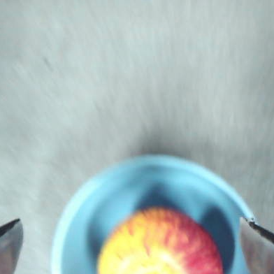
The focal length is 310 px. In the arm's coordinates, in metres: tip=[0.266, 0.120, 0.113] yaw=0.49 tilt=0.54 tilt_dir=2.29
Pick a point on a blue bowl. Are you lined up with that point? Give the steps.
Blue bowl: pixel (82, 244)
Spot straight below the gripper: (144, 225)
Error right in the picture ~ -0.044 m
Error up in the picture ~ -0.015 m
Picture right, in the arm's axes = (cos(yaw), sin(yaw)) = (cos(0.49), sin(0.49)) = (0.882, 0.471)
Picture up, in the arm's axes = (-sin(yaw), cos(yaw)) = (-0.471, 0.882)
Move = error right * picture right + error up * picture up = -0.044 * (0.882, 0.471) + (-0.015) * (-0.471, 0.882) = (-0.032, -0.034) m
New position = tip + move = (0.266, 0.120) + (-0.032, -0.034) = (0.234, 0.086) m
Length of the move = sqrt((-0.032)**2 + (-0.034)**2) = 0.047 m
Lined up (within 0.02 m)? 0.047 >= 0.02, so no
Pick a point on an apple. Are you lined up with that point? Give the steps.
Apple: pixel (161, 268)
Spot straight below the gripper: (144, 225)
Error right in the picture ~ 0.009 m
Error up in the picture ~ -0.023 m
Picture right, in the arm's axes = (cos(yaw), sin(yaw)) = (cos(0.49), sin(0.49)) = (0.882, 0.471)
Picture up, in the arm's axes = (-sin(yaw), cos(yaw)) = (-0.471, 0.882)
Move = error right * picture right + error up * picture up = 0.009 * (0.882, 0.471) + (-0.023) * (-0.471, 0.882) = (0.019, -0.016) m
New position = tip + move = (0.266, 0.120) + (0.019, -0.016) = (0.285, 0.104) m
Length of the move = sqrt(0.019**2 + (-0.016)**2) = 0.025 m
Lined up (within 0.02 m)? 0.025 >= 0.02, so no
